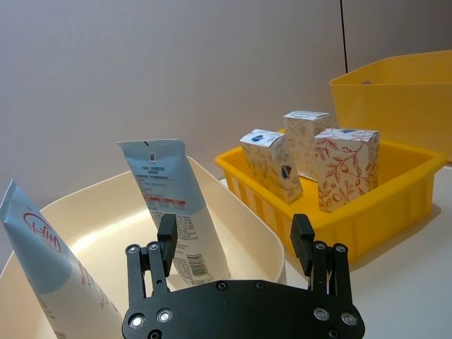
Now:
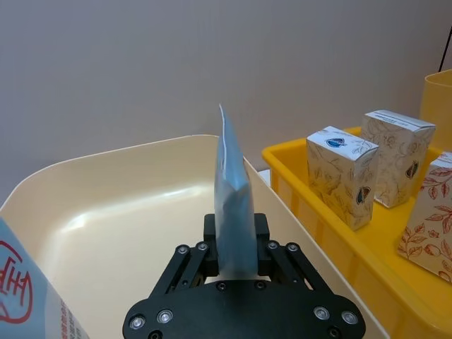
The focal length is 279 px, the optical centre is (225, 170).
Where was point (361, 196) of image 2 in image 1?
[285, 173]
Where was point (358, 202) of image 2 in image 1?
[284, 178]
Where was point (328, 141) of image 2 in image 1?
[252, 139]
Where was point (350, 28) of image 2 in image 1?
[265, 58]
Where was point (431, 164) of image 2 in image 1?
[316, 137]
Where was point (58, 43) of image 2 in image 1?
[51, 109]
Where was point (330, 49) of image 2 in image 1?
[254, 75]
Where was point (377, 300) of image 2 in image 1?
[289, 230]
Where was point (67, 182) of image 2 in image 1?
[70, 212]
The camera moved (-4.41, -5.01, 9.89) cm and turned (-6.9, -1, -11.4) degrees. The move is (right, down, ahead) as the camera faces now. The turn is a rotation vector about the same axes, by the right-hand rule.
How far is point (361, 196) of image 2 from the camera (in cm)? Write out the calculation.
Same point in image 1: (285, 173)
Lens distortion: small
Without the rotation = (285, 173) rotated by (6.9, 1, 11.4) degrees = (292, 152)
Shift in x = 292 − 361 = -69 px
Pixels from centre = 292 − 225 = 67 px
Depth = (focal length × move right − pixels from centre × move ahead) / shift = (279 × (-4.41) − 67 × 9.89) / (-69) = (-1230.39 − 662.63) / (-69) = -1893.02 / (-69) = 27.4 cm
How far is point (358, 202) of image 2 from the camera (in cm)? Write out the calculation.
Same point in image 1: (284, 178)
Lens distortion: small
Without the rotation = (284, 178) rotated by (6.9, 1, 11.4) degrees = (290, 157)
Shift in x = 290 − 358 = -68 px
Pixels from centre = 290 − 225 = 65 px
Depth = (focal length × move right − pixels from centre × move ahead) / shift = (279 × (-4.41) − 65 × 9.89) / (-68) = (-1230.39 − 642.85) / (-68) = -1873.24 / (-68) = 27.5 cm
